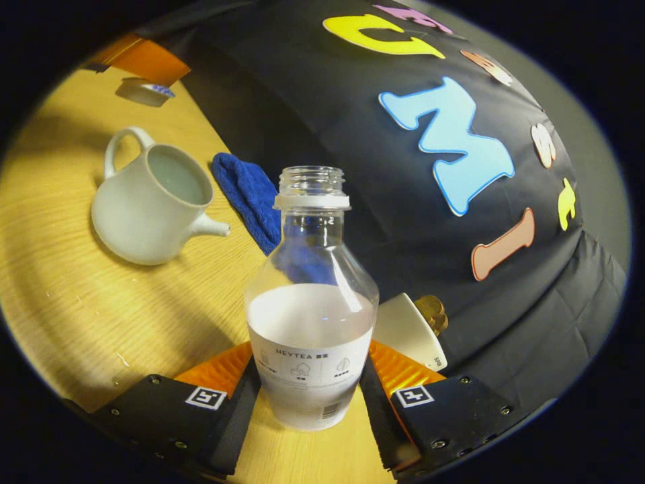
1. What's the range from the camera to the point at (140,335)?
Approximately 91 millimetres.
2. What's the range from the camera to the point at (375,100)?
Approximately 340 millimetres.
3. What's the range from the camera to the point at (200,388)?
Approximately 60 millimetres.
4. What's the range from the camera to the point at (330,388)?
Approximately 84 millimetres.
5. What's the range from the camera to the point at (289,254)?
Approximately 92 millimetres.
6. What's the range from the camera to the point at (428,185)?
Approximately 403 millimetres.
